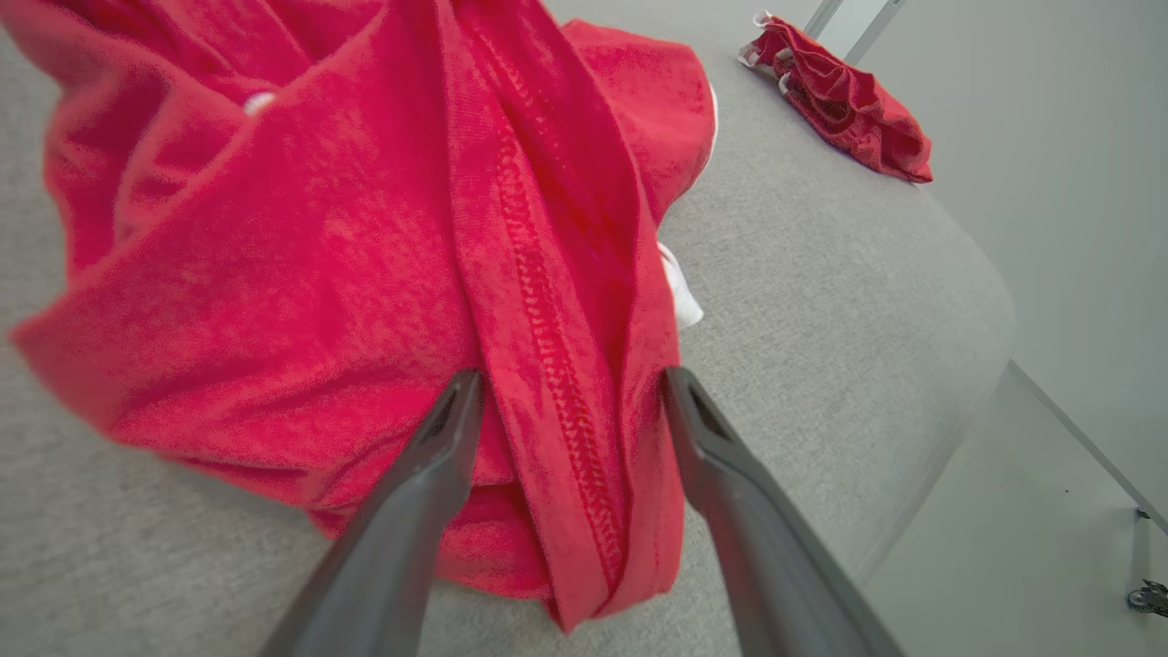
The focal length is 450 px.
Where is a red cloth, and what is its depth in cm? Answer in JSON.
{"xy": [858, 117], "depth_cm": 34.8}
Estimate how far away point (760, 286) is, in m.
0.217
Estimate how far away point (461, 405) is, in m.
0.088
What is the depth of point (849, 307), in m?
0.242
